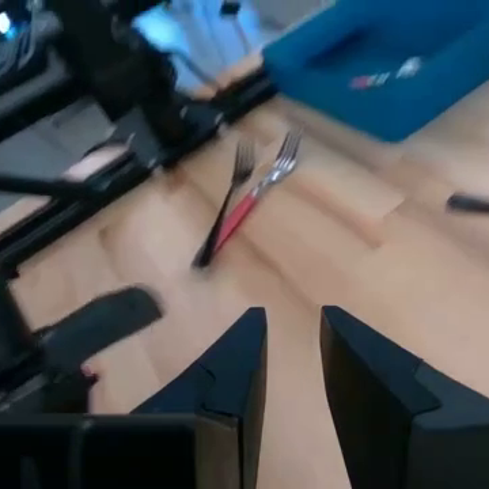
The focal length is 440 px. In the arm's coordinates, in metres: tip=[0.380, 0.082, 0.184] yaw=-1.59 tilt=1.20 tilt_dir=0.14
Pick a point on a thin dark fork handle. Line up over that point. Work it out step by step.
Thin dark fork handle: at (463, 203)
Where the gripper would land: below the image
Error right in the image ≈ 0.099 m
Error up in the image ≈ 0.227 m
Image right, in the arm's axes = (cos(yaw), sin(yaw)) = (cos(-1.59), sin(-1.59)) = (-0.019, -1.000)
Image up, in the arm's axes = (-sin(yaw), cos(yaw)) = (1.000, -0.019)
Move = error right · image right + error up · image up = 0.099 · (-0.019, -1.000) + 0.227 · (1.000, -0.019) = (0.225, -0.103) m
Target = tip + move = (0.380, 0.082) + (0.225, -0.103) = (0.605, -0.021) m
Distance to move = √(0.225² + (-0.103)²) = 0.247 m
Lined up before moving (within 0.02 m)? 0.247 ≥ 0.02, so no
